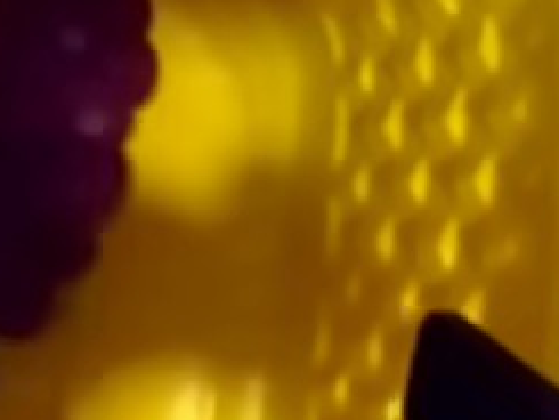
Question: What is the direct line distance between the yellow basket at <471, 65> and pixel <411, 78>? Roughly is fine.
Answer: 2 cm

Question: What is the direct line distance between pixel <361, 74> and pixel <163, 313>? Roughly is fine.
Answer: 8 cm

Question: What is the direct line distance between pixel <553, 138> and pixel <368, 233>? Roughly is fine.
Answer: 6 cm

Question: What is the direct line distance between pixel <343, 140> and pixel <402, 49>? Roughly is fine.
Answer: 3 cm

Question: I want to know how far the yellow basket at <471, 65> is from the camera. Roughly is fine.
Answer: 19 cm

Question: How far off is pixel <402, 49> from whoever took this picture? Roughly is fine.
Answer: 21 cm

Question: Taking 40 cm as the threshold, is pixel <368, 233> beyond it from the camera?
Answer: nope

